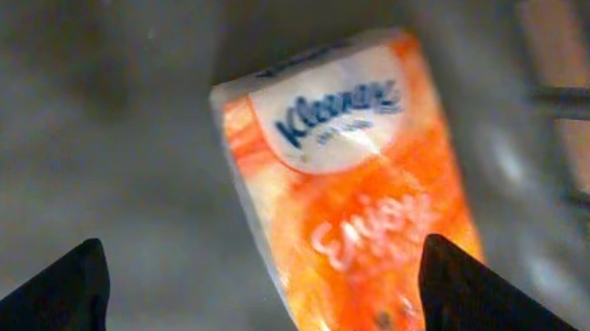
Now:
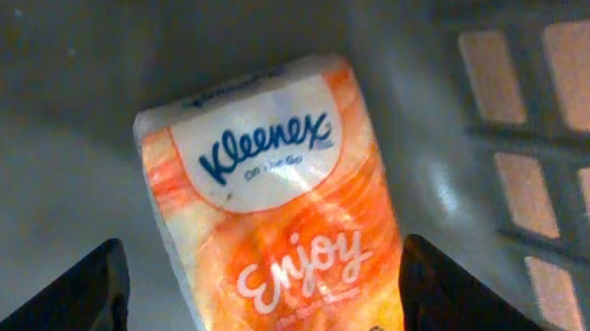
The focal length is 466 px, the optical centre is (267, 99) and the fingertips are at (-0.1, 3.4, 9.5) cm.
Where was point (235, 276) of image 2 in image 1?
[309, 233]
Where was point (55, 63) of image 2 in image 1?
[136, 44]
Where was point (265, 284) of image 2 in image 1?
[337, 242]
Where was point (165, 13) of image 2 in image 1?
out of view
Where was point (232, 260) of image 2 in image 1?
[308, 218]
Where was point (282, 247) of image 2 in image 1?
[353, 207]
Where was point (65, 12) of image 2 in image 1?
out of view
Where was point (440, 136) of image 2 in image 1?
[500, 104]
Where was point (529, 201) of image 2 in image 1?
out of view
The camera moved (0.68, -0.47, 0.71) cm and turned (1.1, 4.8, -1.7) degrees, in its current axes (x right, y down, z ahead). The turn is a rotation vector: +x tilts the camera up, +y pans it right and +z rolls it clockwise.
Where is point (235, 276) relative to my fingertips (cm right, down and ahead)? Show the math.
In image 1: (309, 233)
Lens distortion: small
With the camera's turn undone = (309, 233) rotated by (-1.1, -4.8, 1.7) degrees = (266, 243)
Parallax in y = 243 − 276 = -33 px
Pixels from centre = 243 − 99 = 144 px
Depth = (focal length × move down − pixels from centre × move ahead) ÷ parallax = (466 × (-0.47) − 144 × 0.71) ÷ (-33) = (-219.02 − 102.24) ÷ (-33) = -321.26 ÷ (-33) = 9.7 cm
Right of the camera = (x − centre x) × depth ÷ focal length = (235 − 267) × 9.7 ÷ 466 = -0.7 cm
Down from the camera = (y − centre y) × depth ÷ focal length = (276 − 99) × 9.7 ÷ 466 = 3.7 cm
Offset = (right, down, depth) − fingertips = (-0.7, 3.7, 9.7) − (-0.1, 3.4, 9.5) = (-0.6, 0.3, 0.2) cm
If I closed now, would that point be between the fingertips? yes
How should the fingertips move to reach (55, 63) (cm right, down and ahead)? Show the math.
In image 1: (136, 44)
Lens distortion: small
With the camera's turn undone = (136, 44) rotated by (-1.1, -4.8, 1.7) degrees = (95, 47)
Parallax in x = 95 − 55 = 40 px
Pixels from centre = 95 − 267 = -172 px
Depth = (focal length × move right − pixels from centre × move ahead) ÷ parallax = (466 × 0.68 − (-172) × 0.71) ÷ 40 = (316.88 − (-122.12)) ÷ 40 = 439 ÷ 40 = 11.0 cm
Right of the camera = (x − centre x) × depth ÷ focal length = (55 − 267) × 11.0 ÷ 466 = -5.0 cm
Down from the camera = (y − centre y) × depth ÷ focal length = (63 − 99) × 11.0 ÷ 466 = -0.8 cm
Offset = (right, down, depth) − fingertips = (-5.0, -0.8, 11.0) − (-0.1, 3.4, 9.5) = (-4.9, -4.2, 1.5) cm
If I closed now, would that point be between the fingertips? no
